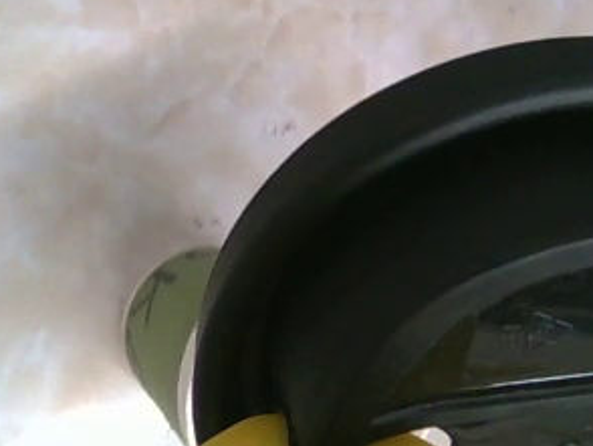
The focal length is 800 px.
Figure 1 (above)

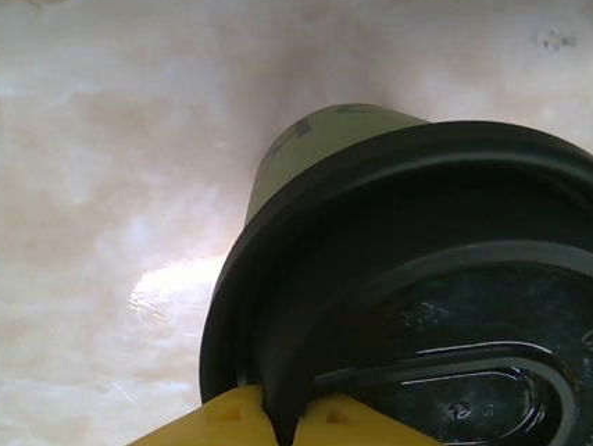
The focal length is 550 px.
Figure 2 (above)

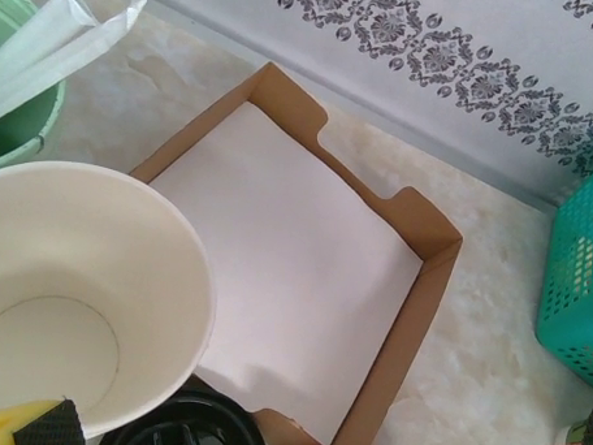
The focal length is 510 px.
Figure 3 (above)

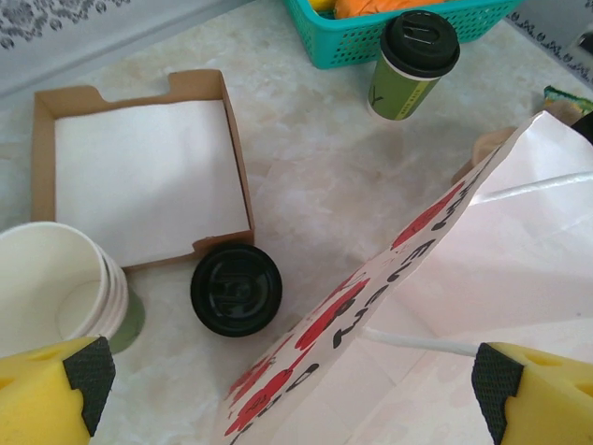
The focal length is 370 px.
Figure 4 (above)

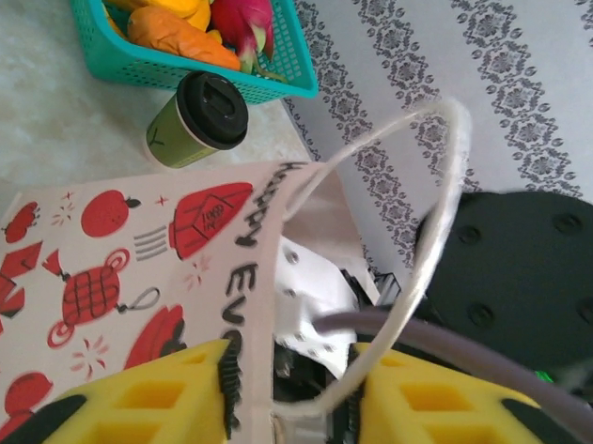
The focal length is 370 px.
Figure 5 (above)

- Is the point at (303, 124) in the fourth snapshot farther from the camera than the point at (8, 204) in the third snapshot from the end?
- yes
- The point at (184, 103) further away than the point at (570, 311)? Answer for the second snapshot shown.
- yes
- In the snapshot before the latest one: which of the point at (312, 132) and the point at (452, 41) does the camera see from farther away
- the point at (312, 132)
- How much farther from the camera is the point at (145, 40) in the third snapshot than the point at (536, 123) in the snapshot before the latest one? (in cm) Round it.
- 26 cm
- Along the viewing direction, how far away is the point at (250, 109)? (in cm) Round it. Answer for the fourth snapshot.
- roughly 48 cm
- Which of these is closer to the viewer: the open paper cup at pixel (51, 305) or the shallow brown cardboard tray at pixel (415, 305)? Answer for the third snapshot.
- the open paper cup
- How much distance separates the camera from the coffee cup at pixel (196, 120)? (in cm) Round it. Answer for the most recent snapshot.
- roughly 37 cm
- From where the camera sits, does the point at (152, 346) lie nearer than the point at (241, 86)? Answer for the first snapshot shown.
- yes
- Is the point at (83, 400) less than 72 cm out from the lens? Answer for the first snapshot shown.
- yes
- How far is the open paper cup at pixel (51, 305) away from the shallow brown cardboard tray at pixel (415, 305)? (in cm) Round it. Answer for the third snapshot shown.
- roughly 25 cm
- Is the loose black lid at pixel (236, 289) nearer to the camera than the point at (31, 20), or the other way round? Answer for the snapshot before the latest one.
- the loose black lid at pixel (236, 289)
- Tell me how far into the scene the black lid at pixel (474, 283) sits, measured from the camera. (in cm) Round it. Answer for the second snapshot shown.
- roughly 8 cm
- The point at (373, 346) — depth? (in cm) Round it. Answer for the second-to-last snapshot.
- roughly 37 cm
